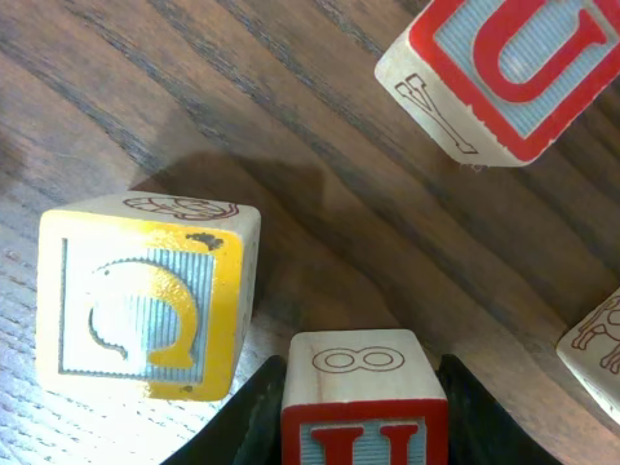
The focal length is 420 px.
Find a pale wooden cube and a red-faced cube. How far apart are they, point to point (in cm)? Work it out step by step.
Pale wooden cube: at (366, 399), depth ≈ 7.3 cm
Red-faced cube: at (497, 66), depth ≈ 6.5 cm
Difference in the image plane ≈ 5.9 cm
Depth difference = 7.3 − 6.5 = 0.8 cm
Straight-line distance = √(difference in the image plane² + depth difference²) = √(5.9² + 0.8²) = 6.0 cm
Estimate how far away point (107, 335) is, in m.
0.066
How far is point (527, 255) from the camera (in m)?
0.104
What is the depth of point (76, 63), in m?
0.085
